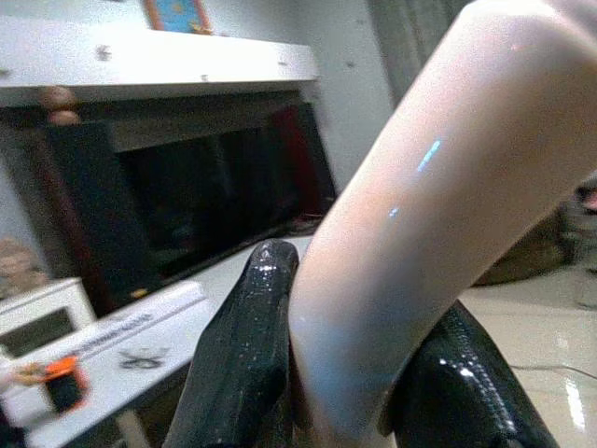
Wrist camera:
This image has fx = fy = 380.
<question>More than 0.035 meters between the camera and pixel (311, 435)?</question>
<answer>Yep.</answer>
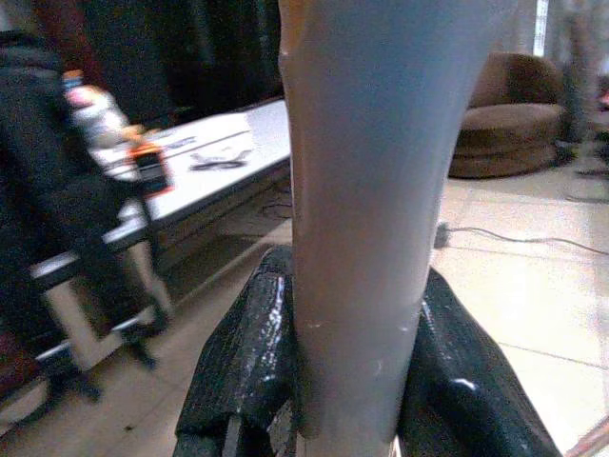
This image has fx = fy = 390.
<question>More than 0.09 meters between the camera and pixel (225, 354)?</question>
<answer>Nope.</answer>
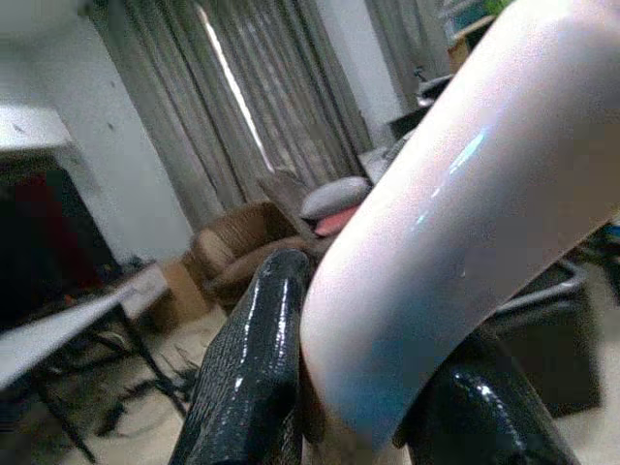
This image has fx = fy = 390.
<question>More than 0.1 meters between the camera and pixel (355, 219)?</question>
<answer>Nope.</answer>
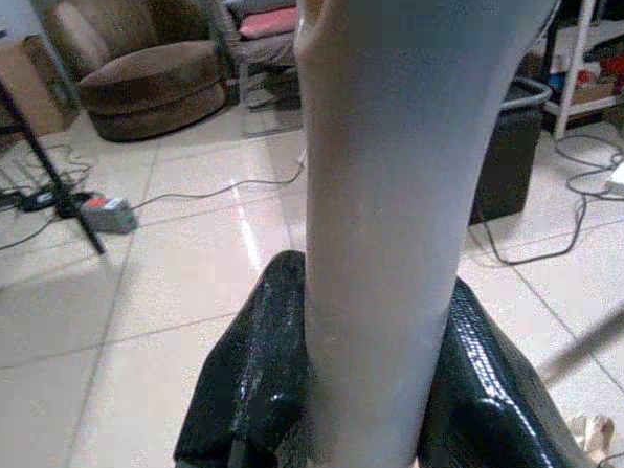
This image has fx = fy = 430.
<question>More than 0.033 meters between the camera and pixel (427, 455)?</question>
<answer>Yep.</answer>
